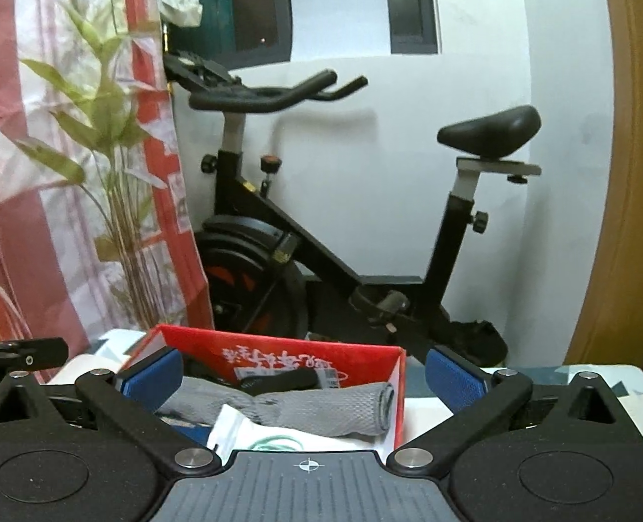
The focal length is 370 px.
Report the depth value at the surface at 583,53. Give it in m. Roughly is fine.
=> 0.50 meters
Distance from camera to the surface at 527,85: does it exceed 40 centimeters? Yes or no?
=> Yes
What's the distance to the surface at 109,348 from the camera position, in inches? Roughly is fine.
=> 24 inches
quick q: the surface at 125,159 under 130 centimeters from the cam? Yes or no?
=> Yes
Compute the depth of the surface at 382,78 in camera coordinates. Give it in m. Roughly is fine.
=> 1.01 meters
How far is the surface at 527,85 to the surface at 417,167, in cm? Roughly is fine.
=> 44 centimeters
